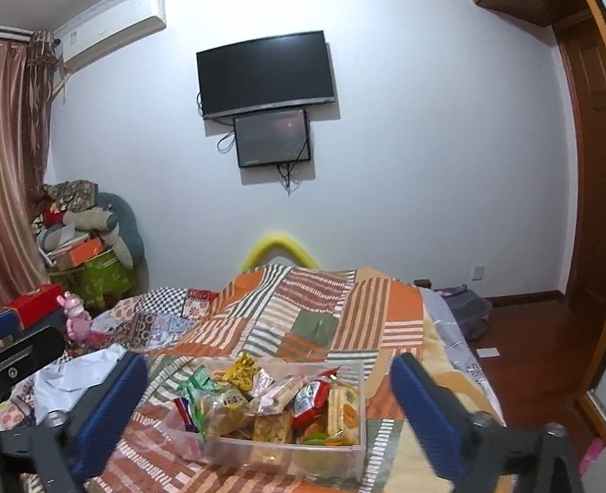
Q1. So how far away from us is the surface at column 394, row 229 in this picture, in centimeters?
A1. 167.9 centimeters

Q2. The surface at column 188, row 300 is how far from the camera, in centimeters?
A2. 114.8 centimeters

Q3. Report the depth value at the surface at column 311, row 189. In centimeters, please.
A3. 164.9 centimeters

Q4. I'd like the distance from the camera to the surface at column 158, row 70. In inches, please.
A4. 58.7 inches

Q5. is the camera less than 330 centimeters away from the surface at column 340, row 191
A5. Yep

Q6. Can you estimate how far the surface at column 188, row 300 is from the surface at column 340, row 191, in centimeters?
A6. 98.5 centimeters

